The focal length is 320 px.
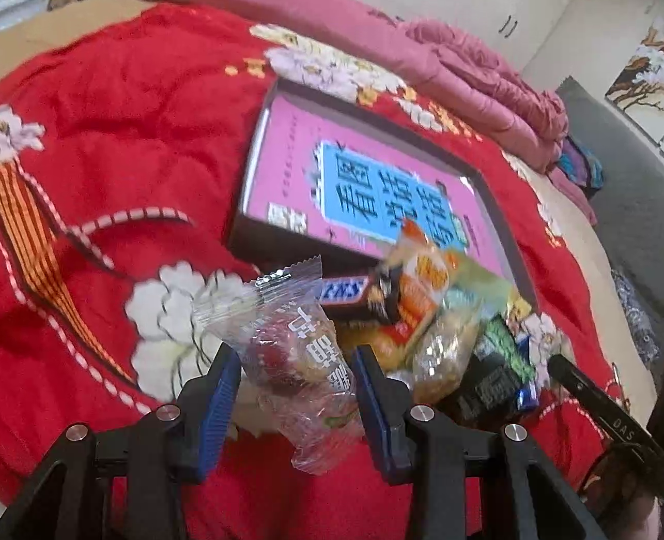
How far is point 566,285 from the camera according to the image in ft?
1.358

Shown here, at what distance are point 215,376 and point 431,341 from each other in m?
0.118

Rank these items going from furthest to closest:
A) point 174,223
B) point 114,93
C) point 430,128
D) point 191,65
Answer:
point 430,128 → point 191,65 → point 114,93 → point 174,223

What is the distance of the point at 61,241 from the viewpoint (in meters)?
0.114

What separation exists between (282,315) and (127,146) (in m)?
0.195

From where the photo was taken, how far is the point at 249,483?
12.6 cm

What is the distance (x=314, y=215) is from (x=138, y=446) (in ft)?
0.682

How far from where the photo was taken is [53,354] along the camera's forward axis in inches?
4.21

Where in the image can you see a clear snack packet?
(285, 329)

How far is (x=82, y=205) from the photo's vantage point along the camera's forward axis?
0.486 feet

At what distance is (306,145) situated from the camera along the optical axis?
0.961ft

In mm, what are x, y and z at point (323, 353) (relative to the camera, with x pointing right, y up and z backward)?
(-3, -31, -115)

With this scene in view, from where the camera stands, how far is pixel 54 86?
17.8 centimetres

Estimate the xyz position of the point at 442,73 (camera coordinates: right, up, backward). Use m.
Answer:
(0.283, 0.478, -0.646)

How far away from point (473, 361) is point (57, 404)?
238 mm

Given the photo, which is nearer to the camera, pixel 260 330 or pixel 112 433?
pixel 112 433

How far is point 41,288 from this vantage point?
10.5 cm

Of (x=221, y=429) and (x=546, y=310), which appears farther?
(x=546, y=310)
